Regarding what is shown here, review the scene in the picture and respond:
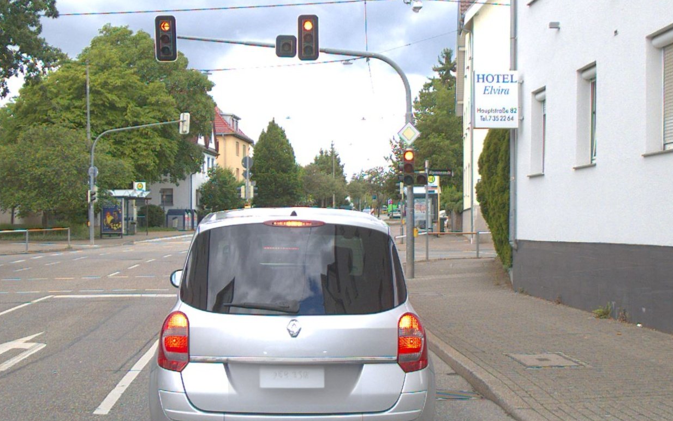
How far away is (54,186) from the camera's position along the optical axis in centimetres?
4859

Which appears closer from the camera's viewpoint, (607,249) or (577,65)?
(607,249)

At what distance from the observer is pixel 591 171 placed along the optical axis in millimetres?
13131

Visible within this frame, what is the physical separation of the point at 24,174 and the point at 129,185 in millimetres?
11530

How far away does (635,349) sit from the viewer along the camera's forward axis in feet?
30.9

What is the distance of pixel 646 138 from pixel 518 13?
5.97m

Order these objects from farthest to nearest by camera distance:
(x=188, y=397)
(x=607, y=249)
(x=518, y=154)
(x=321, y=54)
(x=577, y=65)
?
(x=321, y=54) → (x=518, y=154) → (x=577, y=65) → (x=607, y=249) → (x=188, y=397)

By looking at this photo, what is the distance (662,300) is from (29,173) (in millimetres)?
42939

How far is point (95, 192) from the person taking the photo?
1810 inches

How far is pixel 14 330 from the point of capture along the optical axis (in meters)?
12.1

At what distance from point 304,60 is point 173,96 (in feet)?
154

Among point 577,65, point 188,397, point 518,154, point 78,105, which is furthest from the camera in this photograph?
point 78,105

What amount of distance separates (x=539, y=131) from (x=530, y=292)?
2.76 meters

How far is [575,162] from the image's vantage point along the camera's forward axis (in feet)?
45.0

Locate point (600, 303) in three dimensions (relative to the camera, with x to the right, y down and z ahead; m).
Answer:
(3.78, 1.28, 12.83)

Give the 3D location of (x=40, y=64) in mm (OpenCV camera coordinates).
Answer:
(-10083, -4743, 29653)

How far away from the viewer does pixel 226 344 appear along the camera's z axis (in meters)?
4.72

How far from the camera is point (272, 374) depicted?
4.77 metres

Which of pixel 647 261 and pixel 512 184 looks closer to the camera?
pixel 647 261

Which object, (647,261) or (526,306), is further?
(526,306)

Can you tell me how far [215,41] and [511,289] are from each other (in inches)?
370

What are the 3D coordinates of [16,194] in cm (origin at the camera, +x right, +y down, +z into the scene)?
(-1762, -86, 4782)

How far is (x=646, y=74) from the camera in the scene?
11330 millimetres
